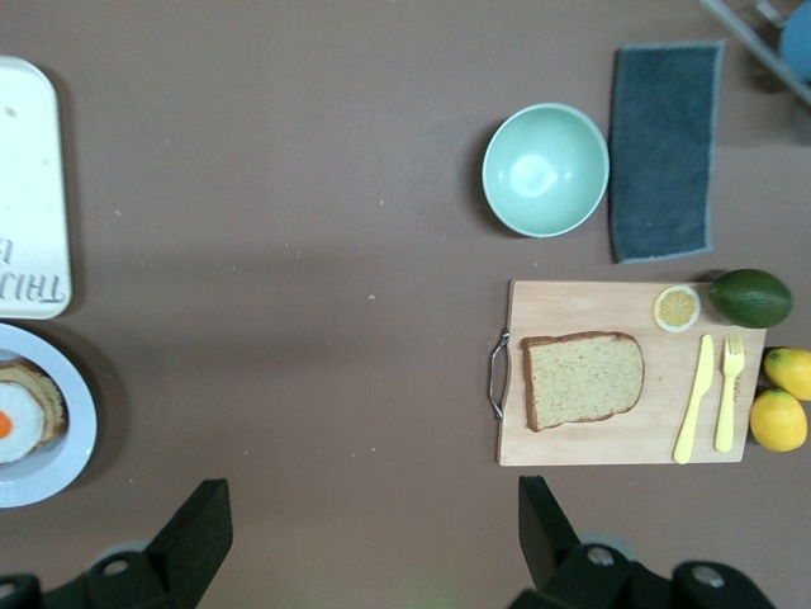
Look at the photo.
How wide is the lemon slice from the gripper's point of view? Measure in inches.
2.3 in
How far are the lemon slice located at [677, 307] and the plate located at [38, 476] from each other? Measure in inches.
30.5 in
